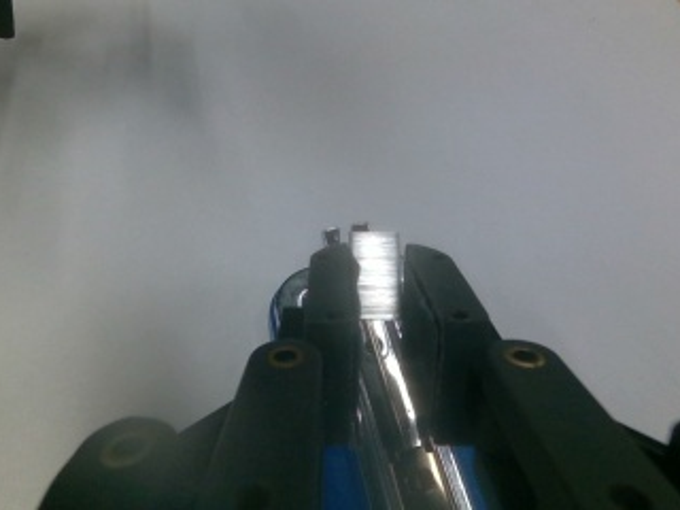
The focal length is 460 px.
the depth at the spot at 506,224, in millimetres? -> 190 millimetres
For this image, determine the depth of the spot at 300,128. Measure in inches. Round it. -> 9 inches
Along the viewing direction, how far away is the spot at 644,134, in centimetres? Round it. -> 22 centimetres
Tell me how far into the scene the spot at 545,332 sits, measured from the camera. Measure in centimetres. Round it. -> 16 centimetres
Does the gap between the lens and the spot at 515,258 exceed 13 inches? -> no
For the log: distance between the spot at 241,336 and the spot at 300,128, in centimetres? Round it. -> 11 centimetres
